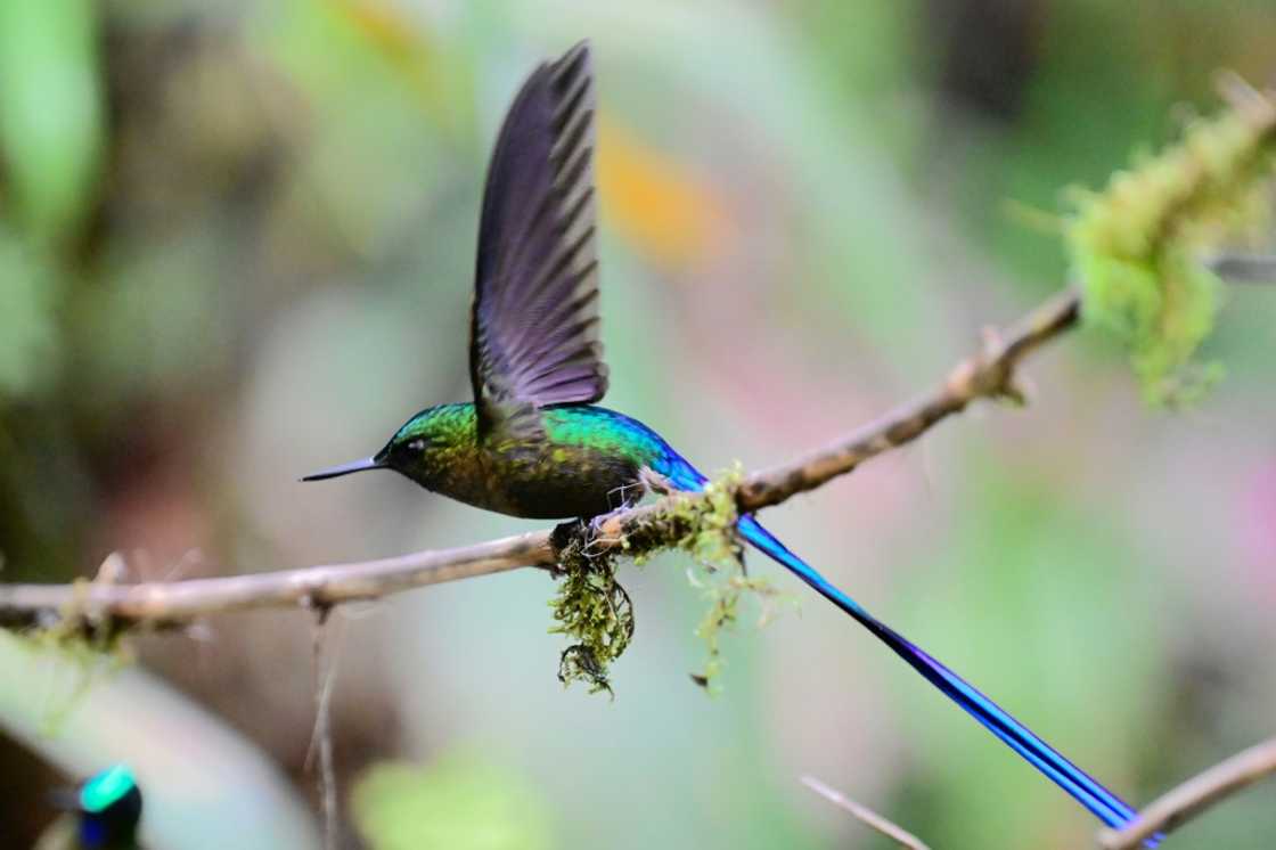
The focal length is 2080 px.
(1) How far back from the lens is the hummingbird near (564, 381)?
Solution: 38.5 centimeters.
